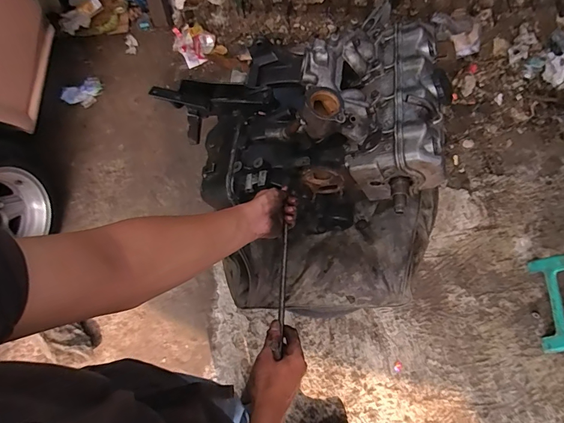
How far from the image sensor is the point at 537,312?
1.27 meters

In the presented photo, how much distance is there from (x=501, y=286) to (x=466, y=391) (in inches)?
15.61

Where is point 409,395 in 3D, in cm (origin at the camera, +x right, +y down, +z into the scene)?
(43.0, 61.8, 120.5)

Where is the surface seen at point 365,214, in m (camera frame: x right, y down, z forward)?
(0.198, 0.008, 0.854)

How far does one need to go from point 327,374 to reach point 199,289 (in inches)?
21.31

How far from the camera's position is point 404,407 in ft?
3.92

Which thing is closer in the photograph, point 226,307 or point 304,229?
point 304,229

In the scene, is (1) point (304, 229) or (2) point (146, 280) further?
(1) point (304, 229)

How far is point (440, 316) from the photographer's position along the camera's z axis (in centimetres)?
128.4

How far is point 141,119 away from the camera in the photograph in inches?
62.93

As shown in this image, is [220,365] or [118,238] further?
[220,365]

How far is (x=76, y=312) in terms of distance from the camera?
34.2 centimetres

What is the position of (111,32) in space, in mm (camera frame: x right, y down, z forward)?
(-796, -837, 1762)

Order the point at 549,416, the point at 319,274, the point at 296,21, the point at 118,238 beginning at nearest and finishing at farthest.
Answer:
the point at 118,238 < the point at 319,274 < the point at 549,416 < the point at 296,21

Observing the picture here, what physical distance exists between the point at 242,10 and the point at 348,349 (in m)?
1.45

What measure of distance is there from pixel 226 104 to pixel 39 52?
0.96 m

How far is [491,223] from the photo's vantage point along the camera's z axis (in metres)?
1.38

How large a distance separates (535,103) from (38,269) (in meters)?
1.77

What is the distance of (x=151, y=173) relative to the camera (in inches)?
59.18

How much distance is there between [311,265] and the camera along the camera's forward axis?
0.82 m

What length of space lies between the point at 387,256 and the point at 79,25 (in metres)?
1.79

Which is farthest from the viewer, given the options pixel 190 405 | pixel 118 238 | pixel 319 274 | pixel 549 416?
pixel 549 416

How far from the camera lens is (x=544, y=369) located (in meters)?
1.21
